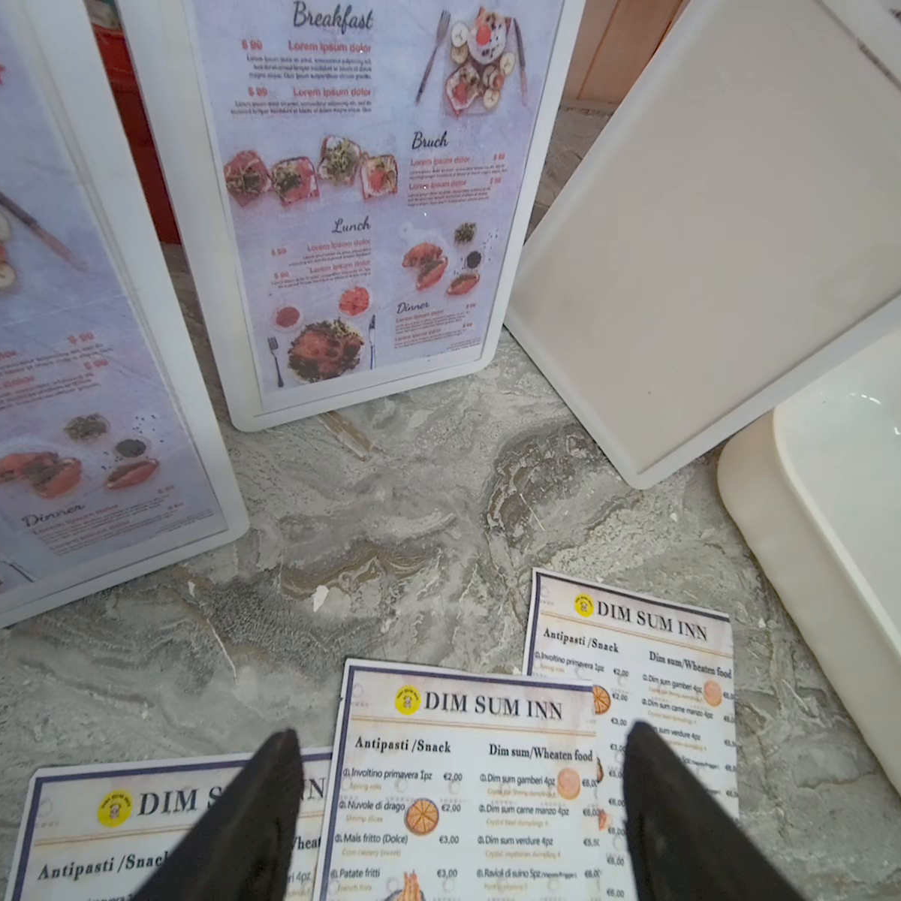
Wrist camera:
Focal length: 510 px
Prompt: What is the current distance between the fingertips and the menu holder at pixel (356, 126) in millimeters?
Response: 201

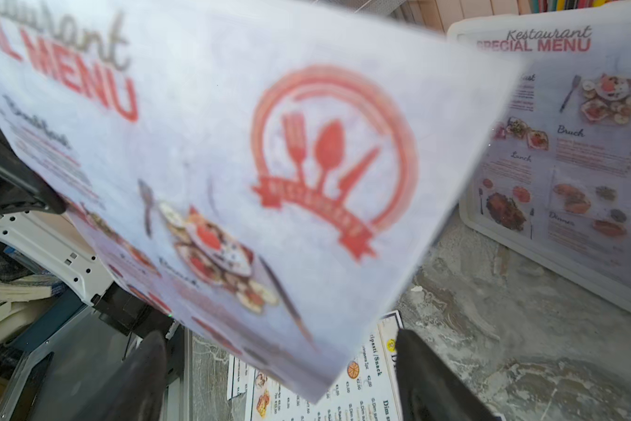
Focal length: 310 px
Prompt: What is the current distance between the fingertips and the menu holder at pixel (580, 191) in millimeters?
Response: 297

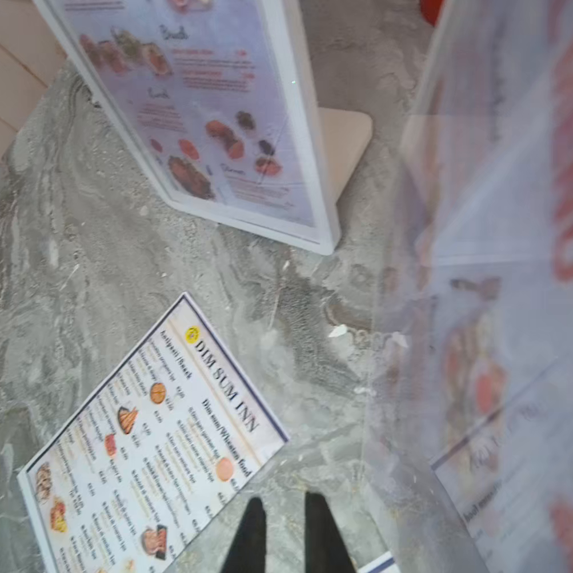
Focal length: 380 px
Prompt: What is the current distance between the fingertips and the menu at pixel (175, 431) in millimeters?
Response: 213

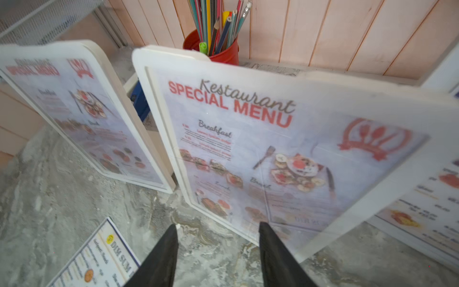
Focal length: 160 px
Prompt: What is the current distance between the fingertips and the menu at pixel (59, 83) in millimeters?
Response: 207

